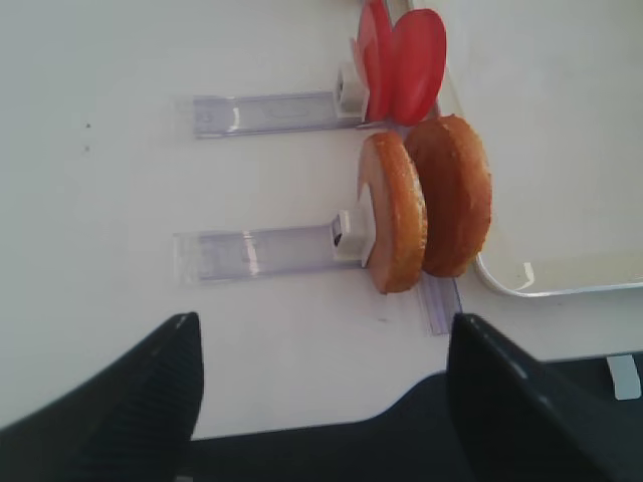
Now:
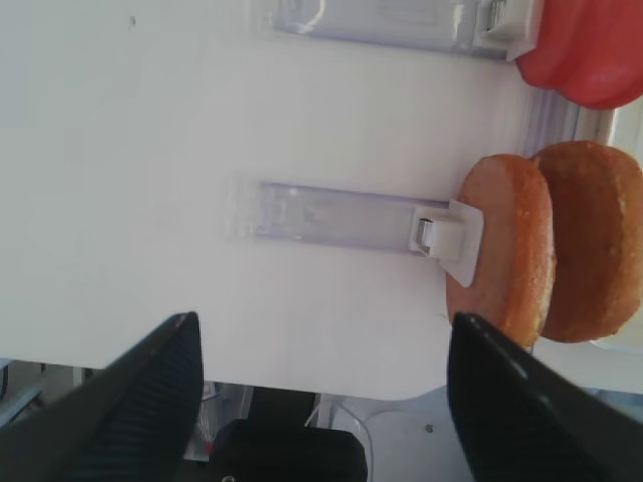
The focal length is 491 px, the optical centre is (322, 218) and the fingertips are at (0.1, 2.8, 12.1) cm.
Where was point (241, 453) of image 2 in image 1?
out of view
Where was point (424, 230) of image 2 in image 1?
[335, 226]
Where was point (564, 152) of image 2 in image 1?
[415, 132]
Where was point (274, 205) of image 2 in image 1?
[214, 252]
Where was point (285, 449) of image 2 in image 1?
out of view
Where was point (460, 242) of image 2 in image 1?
[363, 218]
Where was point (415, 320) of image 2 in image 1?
[359, 329]
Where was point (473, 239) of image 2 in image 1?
[369, 208]
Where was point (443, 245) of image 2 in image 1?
[351, 225]
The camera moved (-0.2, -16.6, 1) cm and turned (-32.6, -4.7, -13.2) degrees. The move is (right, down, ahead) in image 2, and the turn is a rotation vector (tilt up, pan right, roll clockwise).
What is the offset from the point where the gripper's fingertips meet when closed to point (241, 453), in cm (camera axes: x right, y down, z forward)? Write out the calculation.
Same point in image 1: out of view, so can't triangulate
Depth ~ 30.0 cm
Right of the camera ~ -4.9 cm
Down from the camera ~ 14.2 cm
From the fingertips = (right, down, depth) - fingertips = (-4.9, 14.2, 30.0) - (0.1, 2.8, 12.1) = (-5.0, 11.4, 17.9) cm
Between the fingers? no
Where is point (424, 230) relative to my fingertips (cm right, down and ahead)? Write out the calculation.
Same point in image 1: (335, 226)
Lens distortion: small
Corrected for the turn = (335, 226) rotated by (32.6, 4.7, 13.2) degrees = (416, -74)
Disparity in y = -74 - 230 = -304 px
Pixels from centre = -74 - 218 = -292 px
Depth = (focal length * move down - pixels from centre * move ahead) / disparity = (491 * (-16.6) - (-292) * 1) / (-304) = (-8150.6 - (-292)) / (-304) = -7858.6 / (-304) = 25.9 cm
Right of the camera = (x - centre x) * depth / focal length = (424 - 322) * 25.9 / 491 = 5.4 cm
Down from the camera = (y - centre y) * depth / focal length = (230 - 218) * 25.9 / 491 = 0.6 cm
From the fingertips = (right, down, depth) - fingertips = (5.4, 0.6, 25.9) - (0.1, 2.8, 12.1) = (5.3, -2.2, 13.8) cm
Between the fingers? no
